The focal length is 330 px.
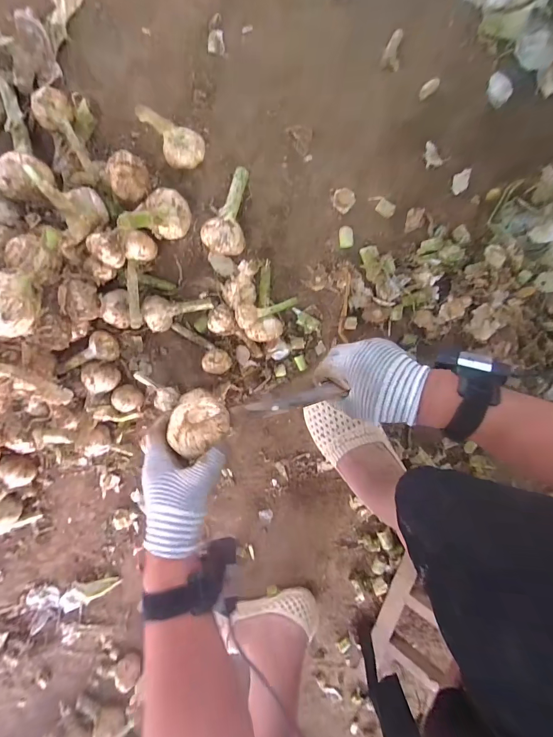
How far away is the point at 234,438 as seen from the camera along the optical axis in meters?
0.537

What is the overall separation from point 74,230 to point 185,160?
169 millimetres

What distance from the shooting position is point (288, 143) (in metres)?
0.462

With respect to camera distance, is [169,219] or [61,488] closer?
[169,219]

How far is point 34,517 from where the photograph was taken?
1.844 ft

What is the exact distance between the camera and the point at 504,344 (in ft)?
1.477

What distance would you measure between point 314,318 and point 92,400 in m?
0.345

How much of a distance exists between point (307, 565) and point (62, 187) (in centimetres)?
70.4

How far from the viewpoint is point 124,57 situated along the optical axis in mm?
453

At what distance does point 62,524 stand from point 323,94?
2.585ft

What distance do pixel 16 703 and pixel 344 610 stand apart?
654 millimetres

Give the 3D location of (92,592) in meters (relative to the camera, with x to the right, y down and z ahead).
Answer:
(-0.327, 0.399, 0.586)

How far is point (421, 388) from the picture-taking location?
12.52 inches

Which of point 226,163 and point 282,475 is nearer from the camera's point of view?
point 226,163

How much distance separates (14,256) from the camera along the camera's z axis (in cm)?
40.3

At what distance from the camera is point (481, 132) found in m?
0.454

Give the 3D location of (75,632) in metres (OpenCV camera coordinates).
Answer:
(-0.366, 0.484, 0.601)

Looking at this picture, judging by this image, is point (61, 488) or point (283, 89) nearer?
point (283, 89)

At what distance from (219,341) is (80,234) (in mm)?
226

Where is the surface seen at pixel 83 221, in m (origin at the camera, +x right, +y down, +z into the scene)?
(-0.246, -0.187, 0.424)

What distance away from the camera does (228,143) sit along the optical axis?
45.9 centimetres
